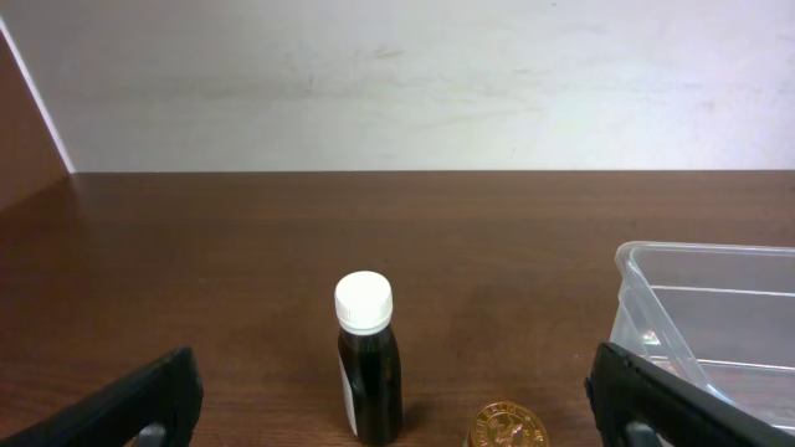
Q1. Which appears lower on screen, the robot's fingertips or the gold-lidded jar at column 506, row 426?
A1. The gold-lidded jar at column 506, row 426.

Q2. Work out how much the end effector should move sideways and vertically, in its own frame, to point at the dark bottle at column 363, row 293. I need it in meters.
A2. 0.018 m to the left, then 0.051 m down.

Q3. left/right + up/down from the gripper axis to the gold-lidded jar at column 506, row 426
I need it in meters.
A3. 0.056 m to the right, then 0.111 m down.

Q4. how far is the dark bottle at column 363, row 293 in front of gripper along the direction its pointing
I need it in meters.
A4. ~0.101 m.

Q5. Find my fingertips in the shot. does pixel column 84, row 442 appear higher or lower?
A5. Lower.

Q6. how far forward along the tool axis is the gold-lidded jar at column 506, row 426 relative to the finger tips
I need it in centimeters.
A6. ~6.8 cm.

